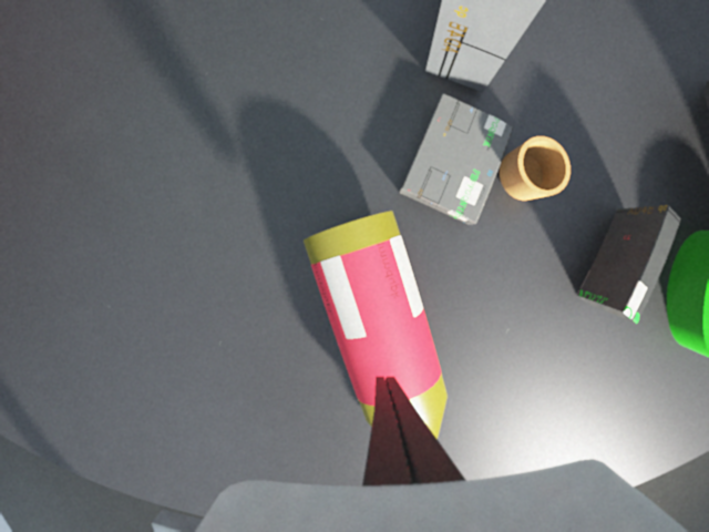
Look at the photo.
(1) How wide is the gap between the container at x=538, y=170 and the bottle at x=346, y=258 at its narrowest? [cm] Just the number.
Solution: 8.1
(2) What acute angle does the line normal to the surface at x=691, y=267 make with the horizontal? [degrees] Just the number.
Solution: 0
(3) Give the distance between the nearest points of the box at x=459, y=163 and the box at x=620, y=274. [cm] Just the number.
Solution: 10.3
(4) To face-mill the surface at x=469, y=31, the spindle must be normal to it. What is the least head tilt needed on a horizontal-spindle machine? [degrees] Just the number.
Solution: 0
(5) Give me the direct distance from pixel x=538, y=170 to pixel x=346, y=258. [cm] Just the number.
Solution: 15.5
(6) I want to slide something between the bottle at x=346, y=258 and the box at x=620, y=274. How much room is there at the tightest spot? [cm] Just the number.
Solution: 11.9
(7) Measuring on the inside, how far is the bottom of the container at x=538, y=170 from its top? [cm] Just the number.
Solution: 3.6
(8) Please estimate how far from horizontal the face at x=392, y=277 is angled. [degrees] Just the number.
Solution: 37
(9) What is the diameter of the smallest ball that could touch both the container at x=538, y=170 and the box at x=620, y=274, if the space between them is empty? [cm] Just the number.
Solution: 6.7
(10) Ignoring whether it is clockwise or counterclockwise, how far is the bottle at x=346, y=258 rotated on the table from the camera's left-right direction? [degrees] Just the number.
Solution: 72
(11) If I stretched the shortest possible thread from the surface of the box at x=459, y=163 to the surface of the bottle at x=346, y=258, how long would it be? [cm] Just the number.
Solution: 1.6
